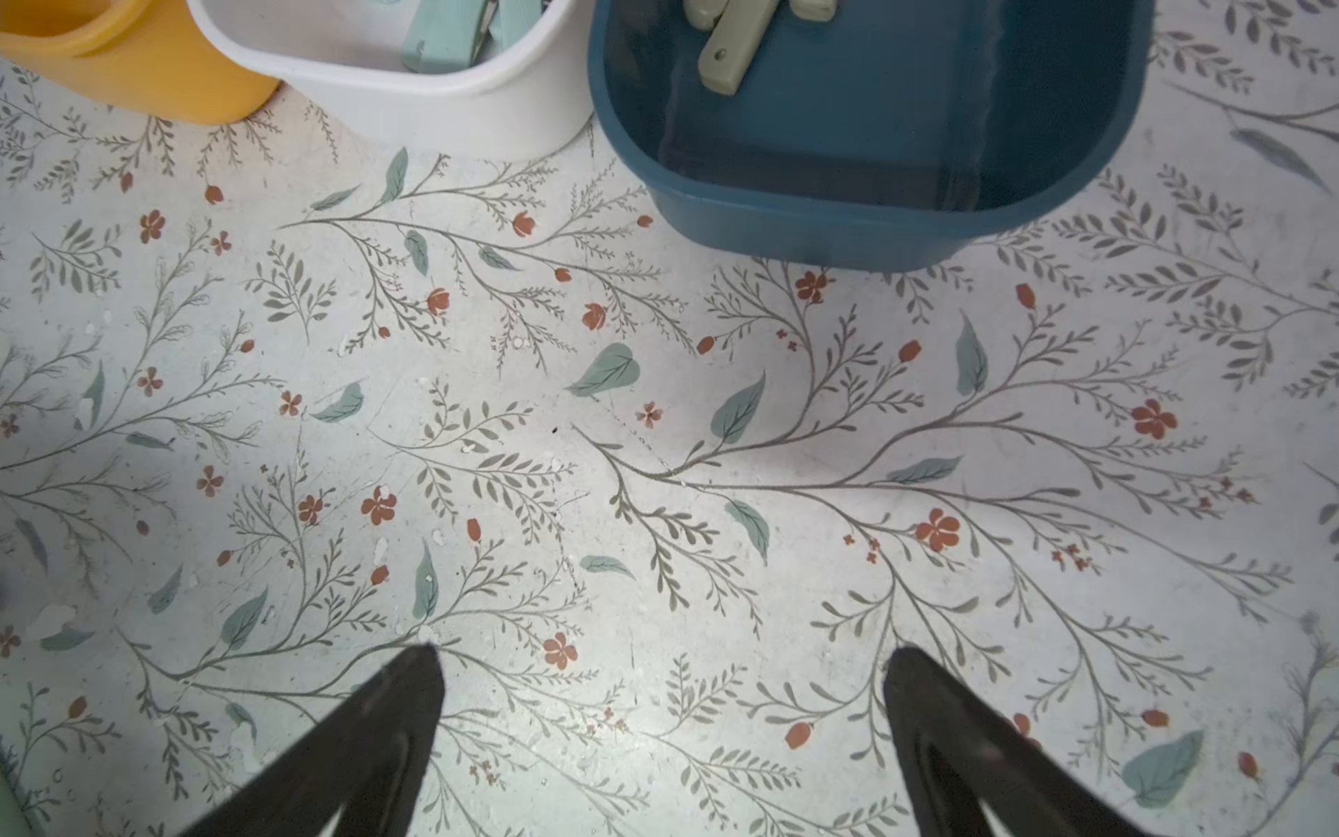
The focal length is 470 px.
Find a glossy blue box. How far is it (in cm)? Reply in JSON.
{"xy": [834, 217], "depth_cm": 14.0}
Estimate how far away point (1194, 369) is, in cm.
18.4
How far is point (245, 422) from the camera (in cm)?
23.6
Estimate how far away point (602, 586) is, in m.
0.205
